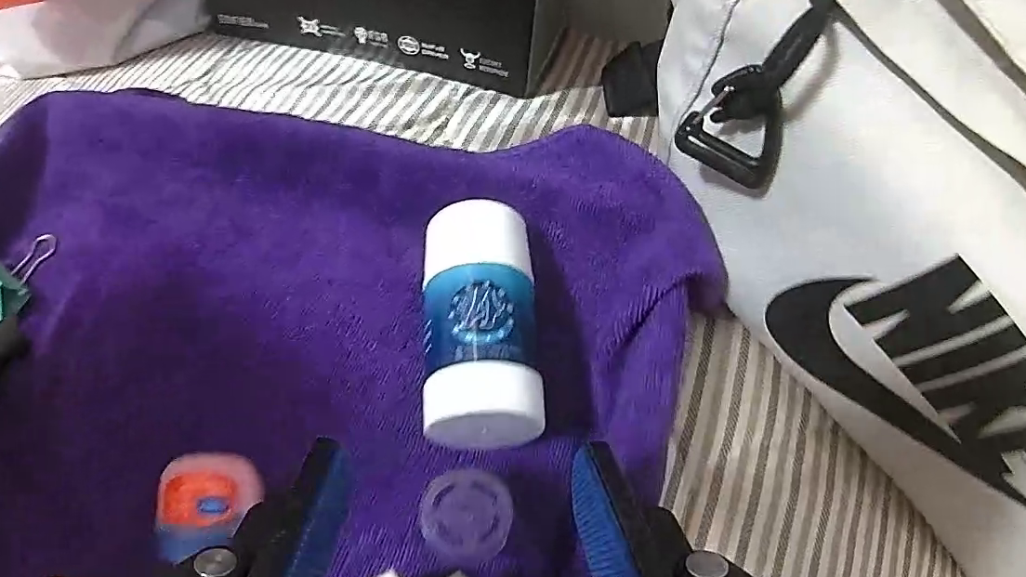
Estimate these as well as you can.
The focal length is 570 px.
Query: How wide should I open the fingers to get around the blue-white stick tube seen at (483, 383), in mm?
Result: about 33 mm
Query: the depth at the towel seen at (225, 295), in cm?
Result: about 21 cm
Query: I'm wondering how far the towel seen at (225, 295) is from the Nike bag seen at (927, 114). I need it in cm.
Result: about 25 cm
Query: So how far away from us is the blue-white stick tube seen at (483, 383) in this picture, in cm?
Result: about 16 cm
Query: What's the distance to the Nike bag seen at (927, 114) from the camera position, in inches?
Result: about 4 in
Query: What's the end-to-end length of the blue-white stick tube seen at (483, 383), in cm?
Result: about 8 cm
